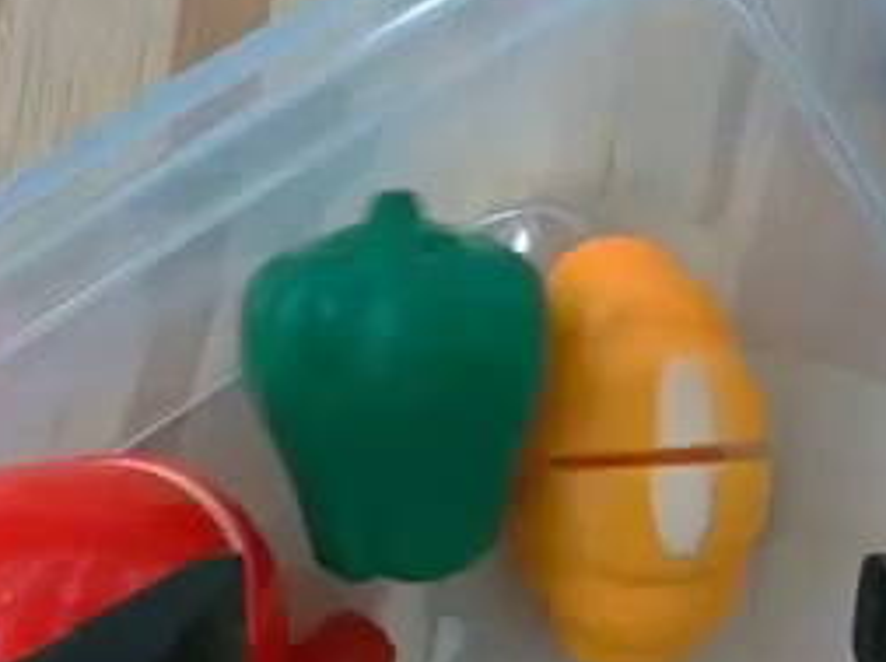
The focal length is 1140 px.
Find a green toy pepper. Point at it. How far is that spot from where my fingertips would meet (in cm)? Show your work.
Where the fingertips would meet: pixel (578, 615), depth: about 11.0 cm
Green toy pepper: pixel (390, 316), depth: about 15.4 cm
Ahead = object depth - fingertip depth = 15.4 - 11.0 = 4.4 cm
Right of the fingertips: about -2.1 cm
Down from the fingertips: about -3.3 cm
Total distance = sqrt(ahead^2 + right^2 + down^2) = sqrt(4.4^2 + (-2.1)^2 + (-3.3)^2) = 5.9 cm
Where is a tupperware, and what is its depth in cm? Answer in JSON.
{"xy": [670, 54], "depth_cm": 21.2}
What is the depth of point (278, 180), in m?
0.200
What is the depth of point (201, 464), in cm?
19.8
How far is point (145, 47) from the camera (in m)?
0.196
